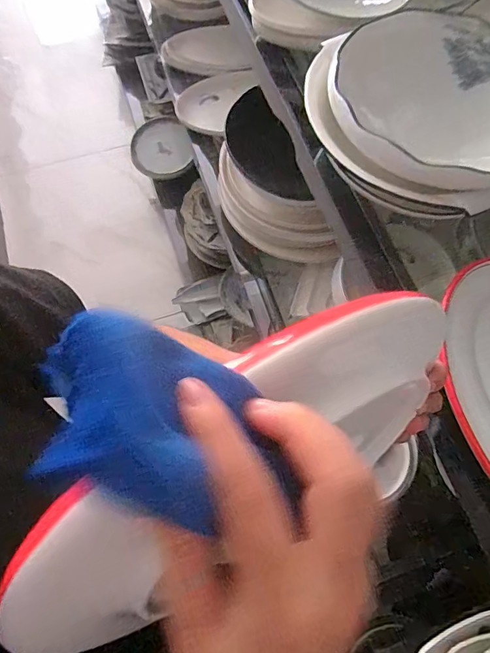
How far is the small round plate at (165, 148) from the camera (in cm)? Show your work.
Opposite edges: (162, 116), (161, 180)
Physical span ~ 23.1 cm
Span in the image = sqrt((162 - 161)**2 + (180 - 116)**2) = 64 px
Focal length ~ 430 px
Depth = focal length * physical span / span in the image = 430 * 23.1 / 64 = 155.2 cm
